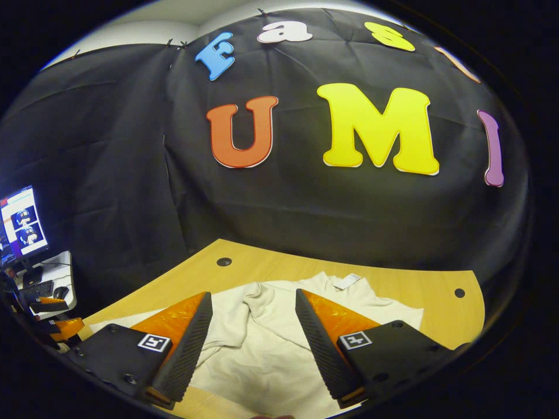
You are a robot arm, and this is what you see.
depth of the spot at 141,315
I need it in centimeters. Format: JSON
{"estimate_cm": 32.0}
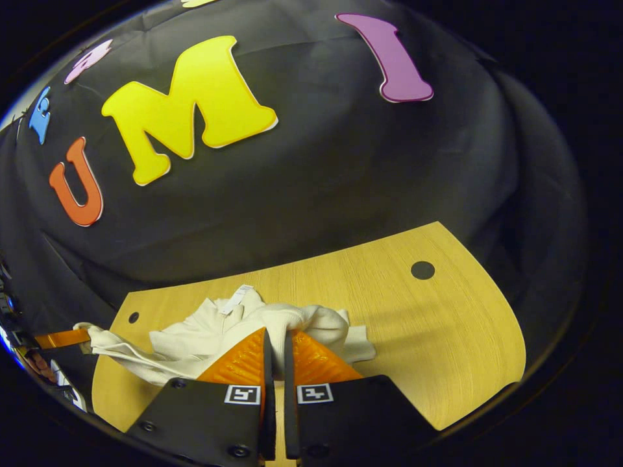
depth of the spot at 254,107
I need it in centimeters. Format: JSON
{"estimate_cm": 30.7}
